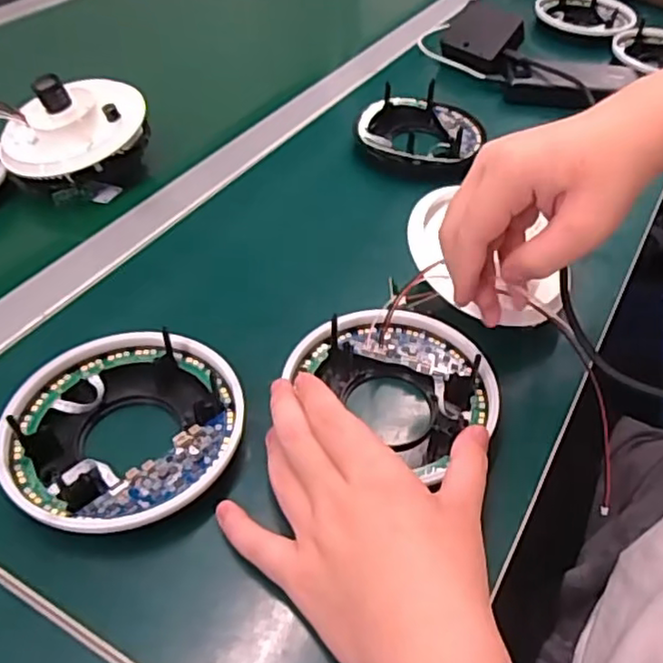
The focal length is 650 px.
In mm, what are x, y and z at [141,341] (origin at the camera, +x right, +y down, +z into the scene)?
(-122, 6, 433)

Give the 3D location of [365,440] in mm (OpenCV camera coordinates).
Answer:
(18, 56, 335)

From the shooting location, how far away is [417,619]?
0.906 ft

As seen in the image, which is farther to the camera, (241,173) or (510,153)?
(241,173)

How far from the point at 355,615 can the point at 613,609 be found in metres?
0.186

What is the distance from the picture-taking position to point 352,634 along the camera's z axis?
29.5 centimetres

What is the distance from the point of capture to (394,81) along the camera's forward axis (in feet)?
2.424

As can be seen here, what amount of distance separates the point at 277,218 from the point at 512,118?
1.015ft

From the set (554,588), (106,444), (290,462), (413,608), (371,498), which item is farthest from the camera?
(554,588)

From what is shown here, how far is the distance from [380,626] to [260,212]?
0.376m

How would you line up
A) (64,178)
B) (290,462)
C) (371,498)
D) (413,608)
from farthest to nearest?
(64,178), (290,462), (371,498), (413,608)

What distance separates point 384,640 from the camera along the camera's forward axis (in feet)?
0.918

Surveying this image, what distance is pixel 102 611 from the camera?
33.8 cm

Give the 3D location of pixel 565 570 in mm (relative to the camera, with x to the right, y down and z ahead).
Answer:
(178, 181, 486)

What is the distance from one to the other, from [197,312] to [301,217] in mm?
139

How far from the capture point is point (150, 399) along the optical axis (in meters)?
0.420

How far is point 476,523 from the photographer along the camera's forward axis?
1.040ft

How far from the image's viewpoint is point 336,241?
55.6 cm

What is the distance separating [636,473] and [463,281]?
27.2cm

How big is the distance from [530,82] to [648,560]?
517 mm

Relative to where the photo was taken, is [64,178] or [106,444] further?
[64,178]

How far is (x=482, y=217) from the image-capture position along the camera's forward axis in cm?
34.5
